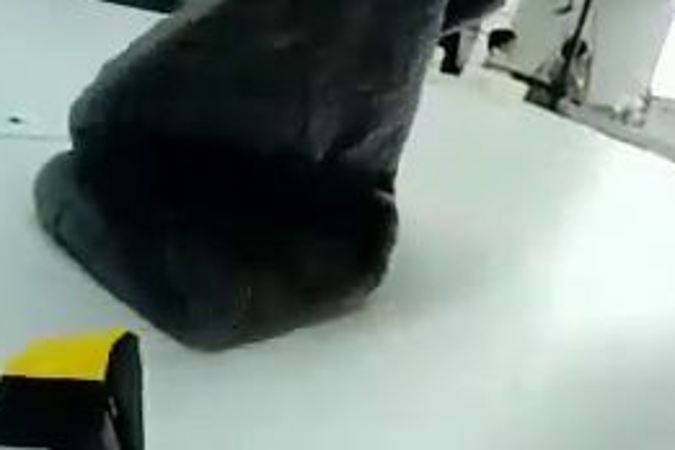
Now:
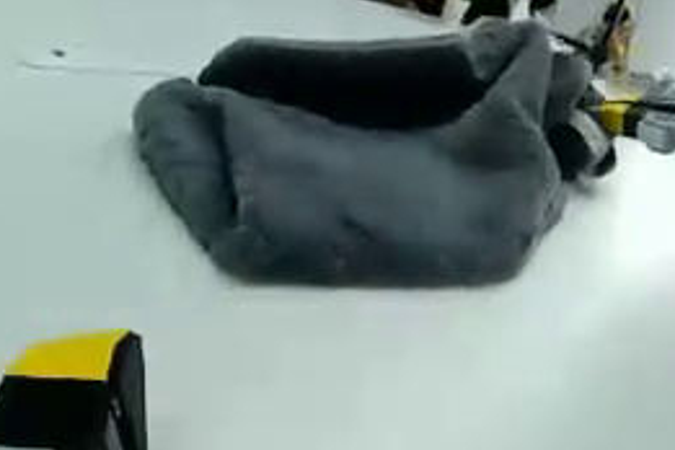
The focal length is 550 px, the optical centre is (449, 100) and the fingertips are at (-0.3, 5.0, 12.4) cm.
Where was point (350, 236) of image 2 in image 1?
[288, 279]
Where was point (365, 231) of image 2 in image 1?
[303, 273]
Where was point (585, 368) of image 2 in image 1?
[572, 383]
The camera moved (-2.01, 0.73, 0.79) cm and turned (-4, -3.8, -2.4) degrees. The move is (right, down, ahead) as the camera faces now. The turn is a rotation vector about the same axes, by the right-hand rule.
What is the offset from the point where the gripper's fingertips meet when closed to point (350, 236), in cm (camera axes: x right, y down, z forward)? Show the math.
Same point in image 1: (288, 279)
Lens distortion: too large to triangulate
Depth ≈ 22.5 cm
Right of the camera ≈ -4.2 cm
Down from the camera ≈ 5.7 cm
From the fingertips = (right, down, depth) - fingertips = (-4.2, 5.7, 22.5) - (-0.3, 5.0, 12.4) = (-3.9, 0.7, 10.1) cm
Between the fingers? no
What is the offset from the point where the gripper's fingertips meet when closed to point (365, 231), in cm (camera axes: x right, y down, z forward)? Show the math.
Same point in image 1: (303, 273)
Lens distortion: too large to triangulate
Depth ≈ 23.3 cm
Right of the camera ≈ -3.6 cm
Down from the camera ≈ 5.7 cm
From the fingertips = (right, down, depth) - fingertips = (-3.6, 5.7, 23.3) - (-0.3, 5.0, 12.4) = (-3.3, 0.7, 10.9) cm
Between the fingers? no
